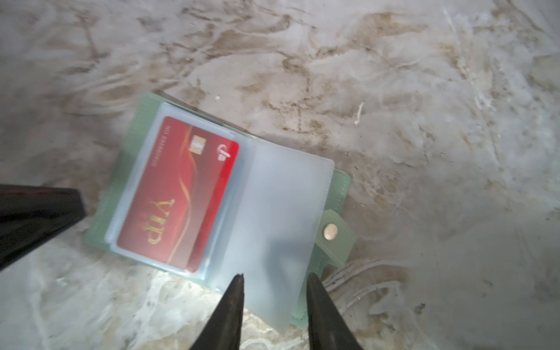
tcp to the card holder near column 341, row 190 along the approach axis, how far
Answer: 6.5 cm
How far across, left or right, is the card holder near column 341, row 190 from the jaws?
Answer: 5.1 cm right
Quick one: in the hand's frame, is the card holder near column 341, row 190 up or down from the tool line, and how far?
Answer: 1.0 cm up
